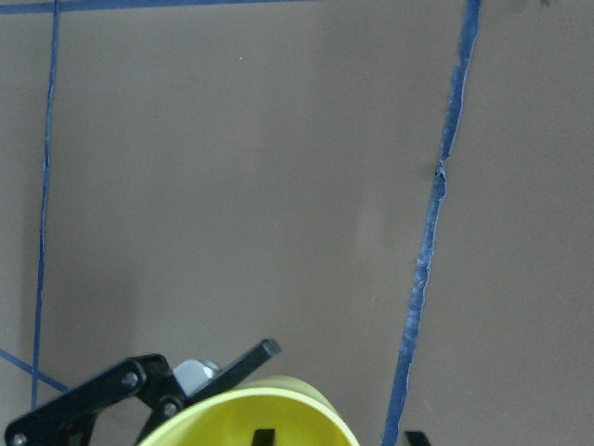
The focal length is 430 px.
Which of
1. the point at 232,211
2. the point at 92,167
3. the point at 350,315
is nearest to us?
the point at 350,315

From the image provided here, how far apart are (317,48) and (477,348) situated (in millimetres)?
229

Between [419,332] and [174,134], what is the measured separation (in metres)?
0.26

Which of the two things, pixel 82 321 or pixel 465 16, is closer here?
pixel 465 16

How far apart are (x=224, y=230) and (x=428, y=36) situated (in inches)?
8.16

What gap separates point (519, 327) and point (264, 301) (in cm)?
18.0

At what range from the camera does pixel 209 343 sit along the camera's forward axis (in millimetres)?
368

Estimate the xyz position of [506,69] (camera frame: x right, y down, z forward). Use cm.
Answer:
(12.3, -9.0, 25.2)

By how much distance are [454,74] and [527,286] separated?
0.446 ft

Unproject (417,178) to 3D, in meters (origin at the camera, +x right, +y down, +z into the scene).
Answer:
(0.078, -0.028, 0.280)

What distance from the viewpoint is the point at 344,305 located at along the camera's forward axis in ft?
1.01

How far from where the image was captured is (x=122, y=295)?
0.41 meters

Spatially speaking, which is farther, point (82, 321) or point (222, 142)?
point (82, 321)

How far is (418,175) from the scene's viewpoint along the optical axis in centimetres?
28.0

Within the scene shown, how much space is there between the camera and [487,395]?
10.58 inches

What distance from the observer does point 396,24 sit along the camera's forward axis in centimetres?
28.0

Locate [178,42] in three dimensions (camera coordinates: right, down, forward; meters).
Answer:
(-0.101, -0.152, 0.363)

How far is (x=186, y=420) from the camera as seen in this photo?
174 mm

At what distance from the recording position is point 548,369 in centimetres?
25.2

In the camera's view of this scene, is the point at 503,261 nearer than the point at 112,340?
Yes

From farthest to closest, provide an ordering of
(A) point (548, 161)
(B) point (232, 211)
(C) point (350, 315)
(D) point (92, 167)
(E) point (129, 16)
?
1. (D) point (92, 167)
2. (E) point (129, 16)
3. (B) point (232, 211)
4. (C) point (350, 315)
5. (A) point (548, 161)

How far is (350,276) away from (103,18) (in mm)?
333

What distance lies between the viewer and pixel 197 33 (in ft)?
1.16
